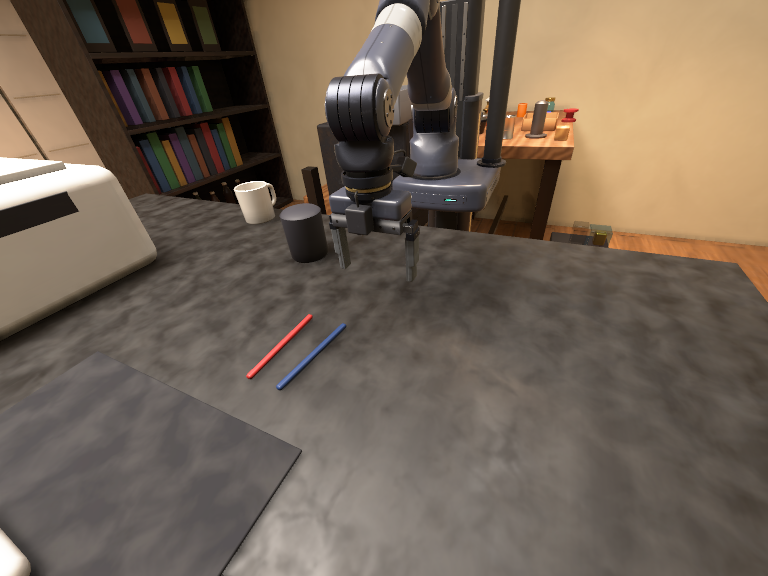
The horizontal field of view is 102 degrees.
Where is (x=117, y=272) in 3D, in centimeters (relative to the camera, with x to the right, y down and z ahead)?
(-55.8, -3.2, 65.6)

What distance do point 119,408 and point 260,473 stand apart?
0.747ft

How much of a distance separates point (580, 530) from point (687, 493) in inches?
4.30

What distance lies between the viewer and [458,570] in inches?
9.90

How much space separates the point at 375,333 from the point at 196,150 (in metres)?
2.52

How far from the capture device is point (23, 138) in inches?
79.19

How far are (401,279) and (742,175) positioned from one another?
94.25 inches

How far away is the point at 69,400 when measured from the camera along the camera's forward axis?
415 mm

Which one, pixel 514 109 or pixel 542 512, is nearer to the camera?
pixel 542 512

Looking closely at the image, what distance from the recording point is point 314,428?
1.184 ft

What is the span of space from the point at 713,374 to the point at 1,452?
84.3cm

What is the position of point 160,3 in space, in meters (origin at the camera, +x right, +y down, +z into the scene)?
(-1.433, -1.825, 2.010)

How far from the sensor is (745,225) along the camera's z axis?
6.180 feet

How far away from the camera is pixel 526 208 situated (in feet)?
7.74

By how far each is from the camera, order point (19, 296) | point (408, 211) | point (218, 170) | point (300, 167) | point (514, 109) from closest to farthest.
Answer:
point (408, 211) → point (19, 296) → point (514, 109) → point (218, 170) → point (300, 167)

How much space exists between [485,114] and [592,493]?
1821 mm

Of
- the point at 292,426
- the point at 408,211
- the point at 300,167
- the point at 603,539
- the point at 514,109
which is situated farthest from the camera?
the point at 300,167

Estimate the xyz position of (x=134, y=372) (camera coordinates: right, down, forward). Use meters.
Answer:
(-0.356, 0.121, 0.447)

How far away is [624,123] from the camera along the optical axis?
1860 millimetres

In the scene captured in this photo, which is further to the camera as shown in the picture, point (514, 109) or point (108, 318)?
point (514, 109)

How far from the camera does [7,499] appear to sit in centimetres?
31.8

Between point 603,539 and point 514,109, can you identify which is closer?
point 603,539

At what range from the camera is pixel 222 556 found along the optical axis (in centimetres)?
26.7
